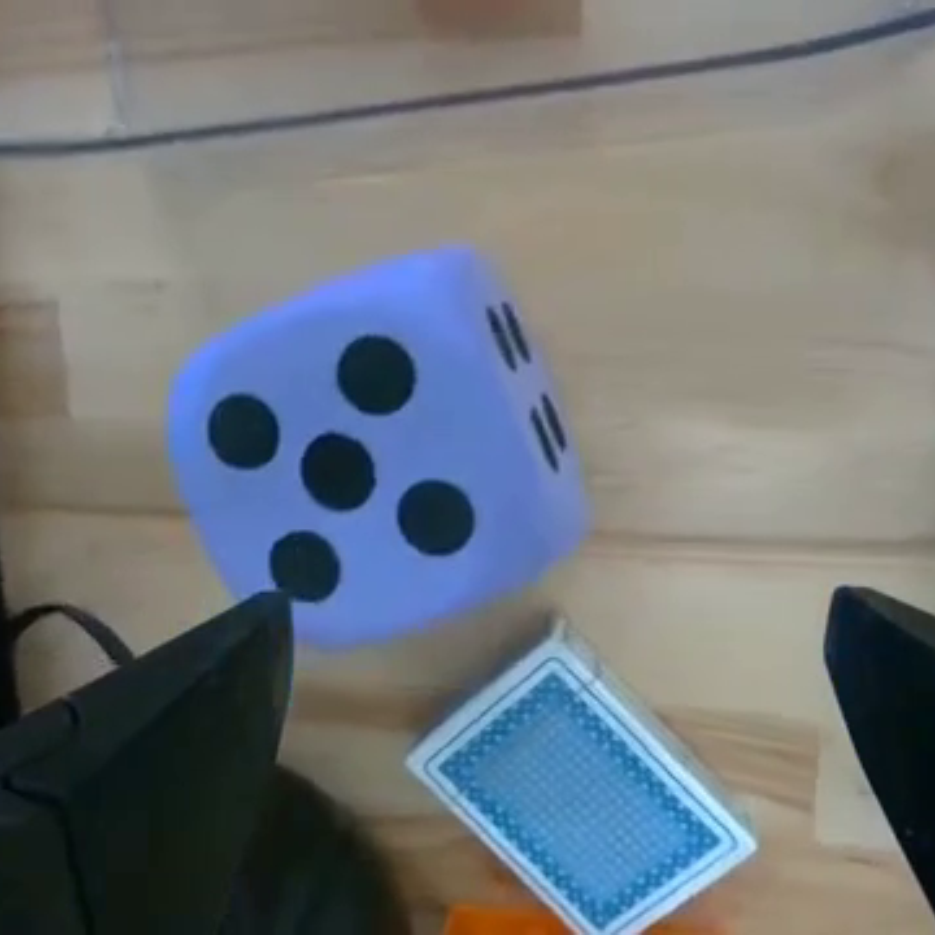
- the purple die left/right of gripper: left
